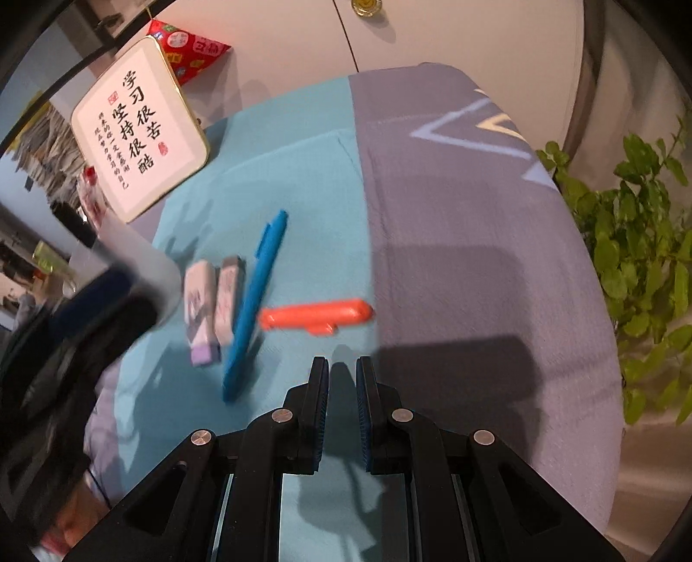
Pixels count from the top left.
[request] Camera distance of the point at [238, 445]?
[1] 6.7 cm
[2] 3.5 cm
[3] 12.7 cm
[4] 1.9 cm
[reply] [1] 6.7 cm
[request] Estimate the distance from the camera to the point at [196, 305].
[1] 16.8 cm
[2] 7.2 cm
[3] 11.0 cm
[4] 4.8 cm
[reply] [1] 16.8 cm
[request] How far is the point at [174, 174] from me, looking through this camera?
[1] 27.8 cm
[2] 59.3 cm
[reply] [1] 27.8 cm
